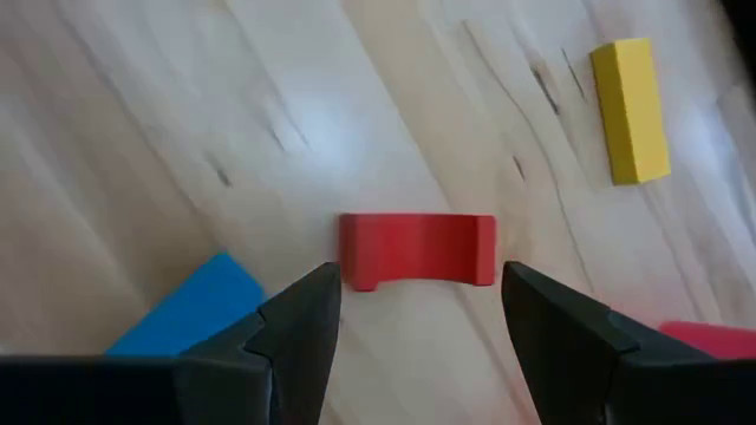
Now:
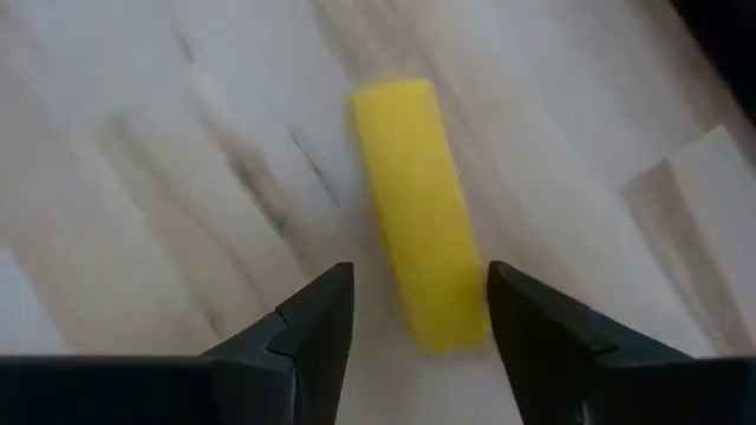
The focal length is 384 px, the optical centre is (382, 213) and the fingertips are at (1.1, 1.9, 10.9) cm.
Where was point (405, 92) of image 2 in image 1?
[636, 43]
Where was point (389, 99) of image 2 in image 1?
[627, 46]
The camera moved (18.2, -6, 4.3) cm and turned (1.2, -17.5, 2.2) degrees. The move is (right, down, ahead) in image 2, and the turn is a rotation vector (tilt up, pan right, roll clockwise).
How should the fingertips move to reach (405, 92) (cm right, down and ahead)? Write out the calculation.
In image 1: (636, 43)
Lens distortion: small
Without the rotation = (636, 43) rotated by (-1.2, 17.5, -2.2) degrees = (841, -15)
Parallax in x = 841 - 405 = 436 px
Pixels from centre = 841 - 382 = 459 px
Depth = (focal length * move right - pixels from centre * move ahead) / parallax = (384 * 18.2 - 459 * 4.3) / 436 = (6988.8 - 1973.7) / 436 = 5015.1 / 436 = 11.5 cm
Right of the camera = (x - centre x) * depth / focal length = (405 - 382) * 11.5 / 384 = 0.7 cm
Down from the camera = (y - centre y) * depth / focal length = (92 - 213) * 11.5 / 384 = -3.6 cm
Offset = (right, down, depth) - fingertips = (0.7, -3.6, 11.5) - (1.1, 1.9, 10.9) = (-0.4, -5.5, 0.6) cm
Would closing now pinch that exact spot? no
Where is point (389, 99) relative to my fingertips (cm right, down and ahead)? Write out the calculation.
In image 1: (627, 46)
Lens distortion: small
Without the rotation = (627, 46) rotated by (-1.2, 17.5, -2.2) degrees = (826, -8)
Parallax in x = 826 - 389 = 437 px
Pixels from centre = 826 - 382 = 444 px
Depth = (focal length * move right - pixels from centre * move ahead) / parallax = (384 * 18.2 - 444 * 4.3) / 437 = (6988.8 - 1909.2) / 437 = 5079.6 / 437 = 11.6 cm
Right of the camera = (x - centre x) * depth / focal length = (389 - 382) * 11.6 / 384 = 0.2 cm
Down from the camera = (y - centre y) * depth / focal length = (99 - 213) * 11.6 / 384 = -3.4 cm
Offset = (right, down, depth) - fingertips = (0.2, -3.4, 11.6) - (1.1, 1.9, 10.9) = (-0.9, -5.3, 0.7) cm
Would closing now pinch that exact spot? no
